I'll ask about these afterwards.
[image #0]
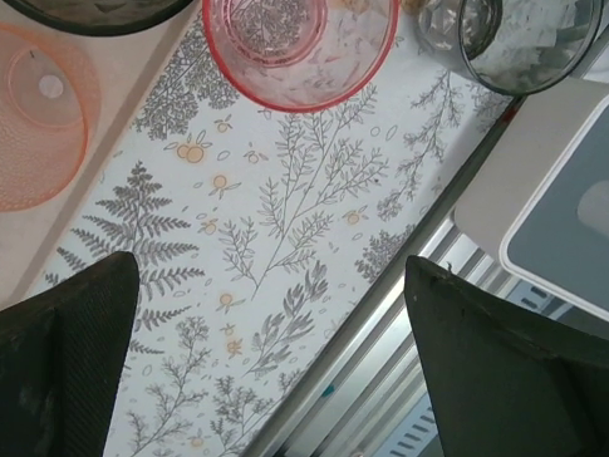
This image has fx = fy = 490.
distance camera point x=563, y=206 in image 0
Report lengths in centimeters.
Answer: It's roughly 30.1 cm from the lens.
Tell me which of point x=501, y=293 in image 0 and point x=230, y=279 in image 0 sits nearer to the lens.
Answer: Point x=230, y=279 in image 0 is nearer the lens.
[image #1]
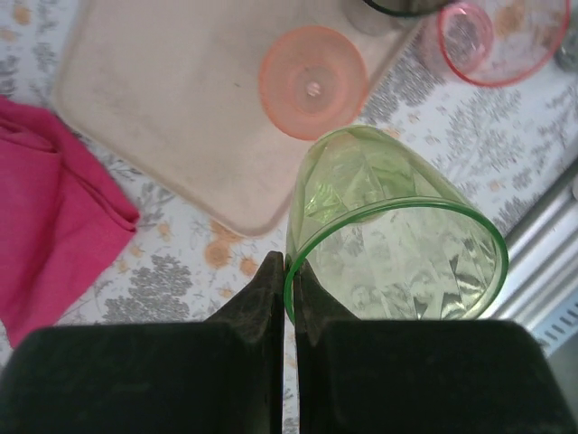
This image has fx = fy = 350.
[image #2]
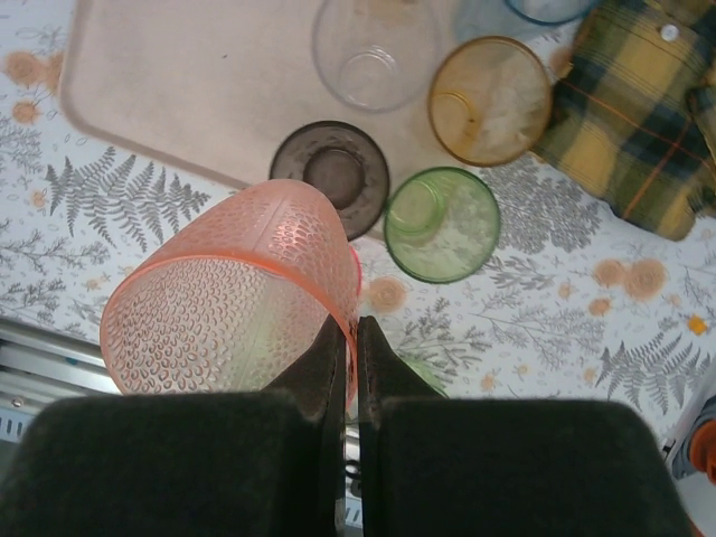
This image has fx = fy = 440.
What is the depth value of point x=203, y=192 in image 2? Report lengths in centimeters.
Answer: Around 43.5 cm.
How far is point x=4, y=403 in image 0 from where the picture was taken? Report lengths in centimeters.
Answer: 7.4 cm or so.
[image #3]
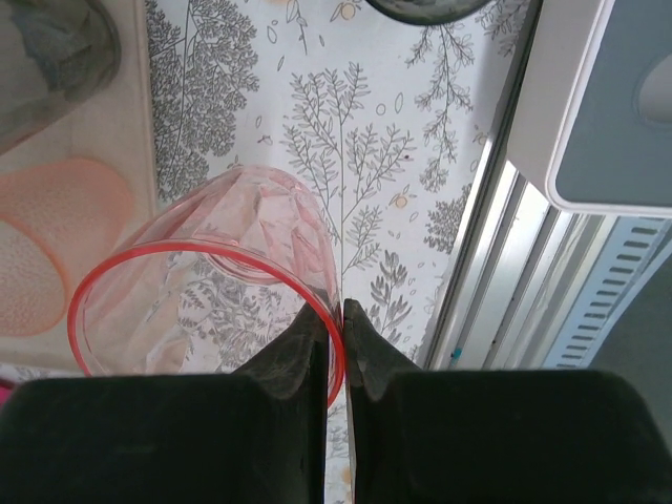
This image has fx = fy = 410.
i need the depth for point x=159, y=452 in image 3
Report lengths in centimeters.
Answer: It's roughly 3.0 cm from the lens.
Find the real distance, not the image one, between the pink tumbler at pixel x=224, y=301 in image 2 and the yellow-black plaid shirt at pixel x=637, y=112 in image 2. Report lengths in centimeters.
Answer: About 41.6 cm, straight-line.
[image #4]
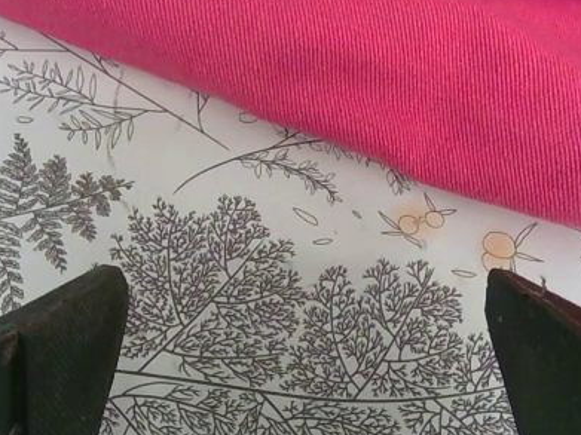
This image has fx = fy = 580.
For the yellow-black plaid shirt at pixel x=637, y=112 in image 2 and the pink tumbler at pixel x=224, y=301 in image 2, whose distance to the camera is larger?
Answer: The yellow-black plaid shirt is farther.
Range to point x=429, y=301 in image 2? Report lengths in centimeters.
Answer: It's roughly 47.0 cm from the lens.
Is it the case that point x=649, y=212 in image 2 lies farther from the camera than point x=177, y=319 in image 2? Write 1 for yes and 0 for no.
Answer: 1
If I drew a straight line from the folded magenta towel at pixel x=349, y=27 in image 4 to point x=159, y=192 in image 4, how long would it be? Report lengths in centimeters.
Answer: Best guess: 7.8 cm.
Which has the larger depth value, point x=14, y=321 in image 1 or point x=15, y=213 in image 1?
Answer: Point x=14, y=321 in image 1 is deeper.
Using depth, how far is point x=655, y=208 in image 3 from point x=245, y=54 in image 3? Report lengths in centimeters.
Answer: It's about 23.4 cm.
